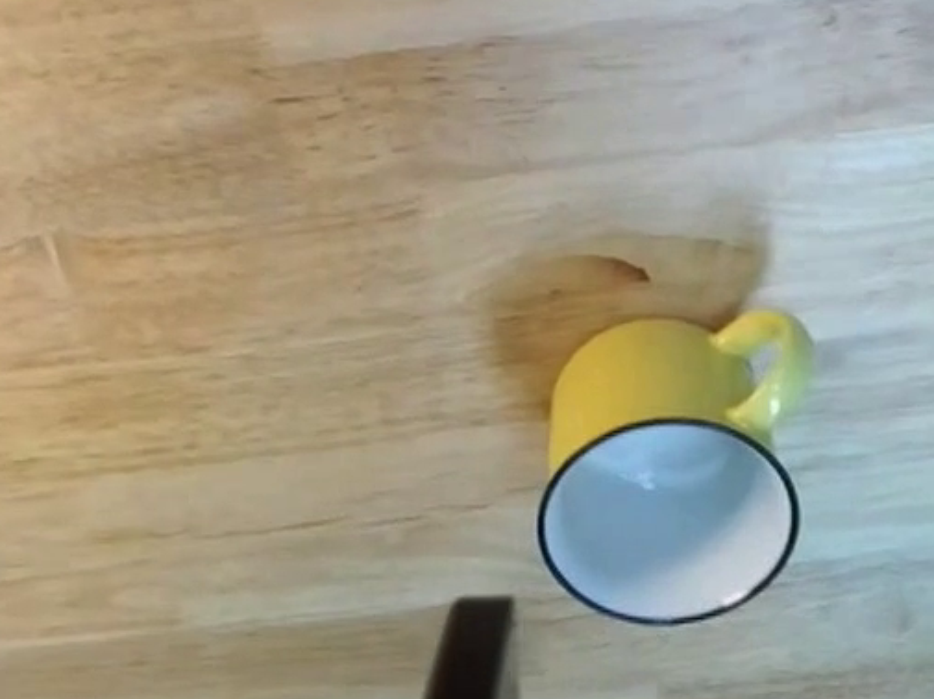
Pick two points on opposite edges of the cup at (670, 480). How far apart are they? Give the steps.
Real size ≈ 11.8 cm
Endpoints: (660, 624), (683, 322)
Apparent size = √((683 − 660)² + (624 − 322)²) = 303 px
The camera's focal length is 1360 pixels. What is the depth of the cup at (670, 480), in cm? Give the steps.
Distance from the camera = focal length × real size ÷ apparent size = 1360 × 11.8 ÷ 303 = 53.0 cm
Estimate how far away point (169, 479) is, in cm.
57.9
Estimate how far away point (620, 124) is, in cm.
49.7
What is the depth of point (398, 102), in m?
0.488
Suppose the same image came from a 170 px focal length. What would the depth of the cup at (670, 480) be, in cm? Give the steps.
Distance from the camera = focal length × real size ÷ apparent size = 170 × 11.8 ÷ 303 = 6.6 cm
